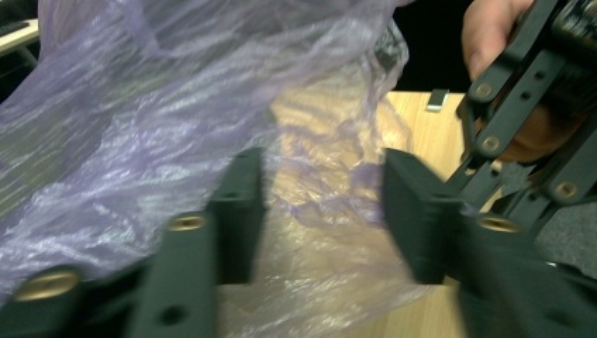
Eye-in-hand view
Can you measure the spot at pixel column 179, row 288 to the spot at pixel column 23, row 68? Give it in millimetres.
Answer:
2181
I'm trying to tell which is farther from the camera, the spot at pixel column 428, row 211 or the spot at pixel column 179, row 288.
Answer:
spot at pixel column 428, row 211
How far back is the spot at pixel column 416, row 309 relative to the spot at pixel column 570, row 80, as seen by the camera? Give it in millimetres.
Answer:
138
